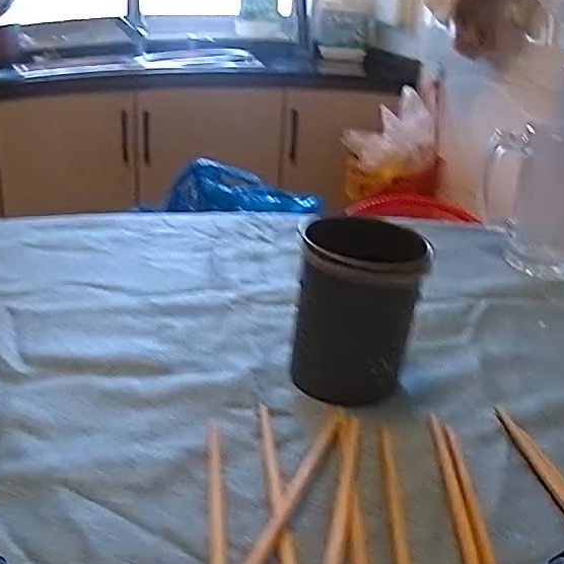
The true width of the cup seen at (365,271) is 70 millimeters.
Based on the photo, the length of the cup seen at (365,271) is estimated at 122 millimeters.
